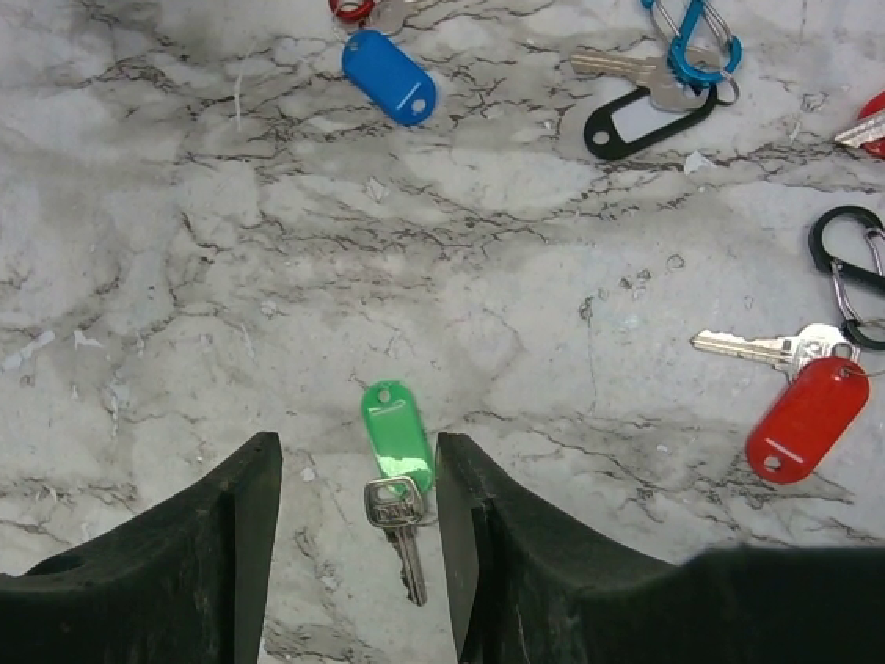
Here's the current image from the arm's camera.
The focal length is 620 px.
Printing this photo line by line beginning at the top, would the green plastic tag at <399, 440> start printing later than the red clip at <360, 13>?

Yes

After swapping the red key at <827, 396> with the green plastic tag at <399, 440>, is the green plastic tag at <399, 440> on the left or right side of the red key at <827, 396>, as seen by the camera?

Right

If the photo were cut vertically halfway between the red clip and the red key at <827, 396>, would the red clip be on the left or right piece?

Left

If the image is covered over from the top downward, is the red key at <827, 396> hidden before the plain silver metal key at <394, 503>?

Yes

